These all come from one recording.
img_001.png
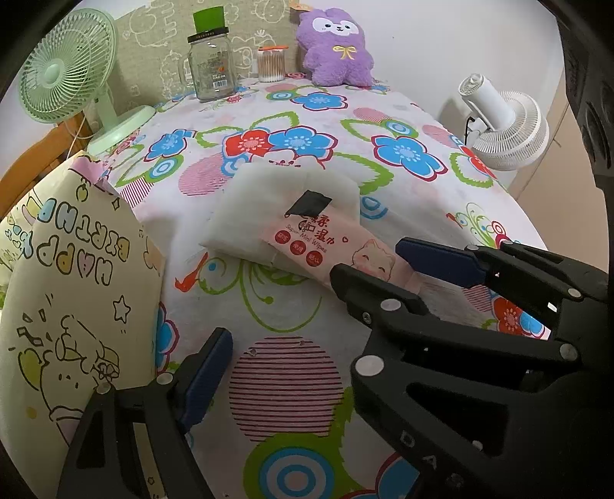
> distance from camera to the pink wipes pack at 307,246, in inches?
Approximately 4.9in.
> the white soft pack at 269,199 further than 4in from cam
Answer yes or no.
Yes
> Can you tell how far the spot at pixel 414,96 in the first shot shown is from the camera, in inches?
Around 19.1in.
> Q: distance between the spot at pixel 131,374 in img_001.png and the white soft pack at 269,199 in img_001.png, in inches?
Roughly 4.8in in a straight line.
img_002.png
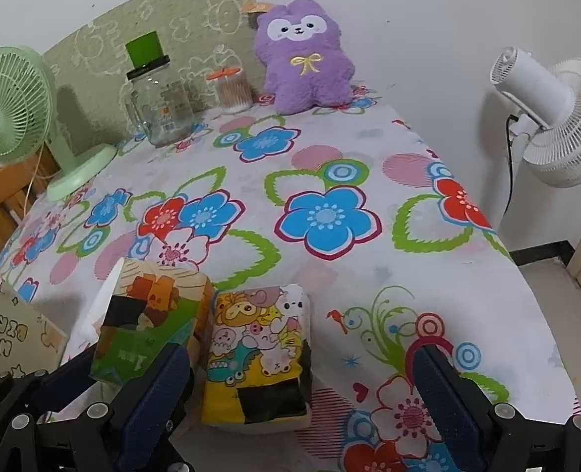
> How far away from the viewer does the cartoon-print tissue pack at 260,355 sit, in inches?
About 5.3in from the camera.
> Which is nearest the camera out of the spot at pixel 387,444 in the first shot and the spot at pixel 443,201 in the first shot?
That's the spot at pixel 387,444 in the first shot.
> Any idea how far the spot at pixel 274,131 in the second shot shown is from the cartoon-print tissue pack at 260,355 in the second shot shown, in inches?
Approximately 12.4in.
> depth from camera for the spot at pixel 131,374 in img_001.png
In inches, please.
Its depth is about 3.1in.
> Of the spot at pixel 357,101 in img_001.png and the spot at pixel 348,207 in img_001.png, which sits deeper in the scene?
I think the spot at pixel 357,101 in img_001.png.
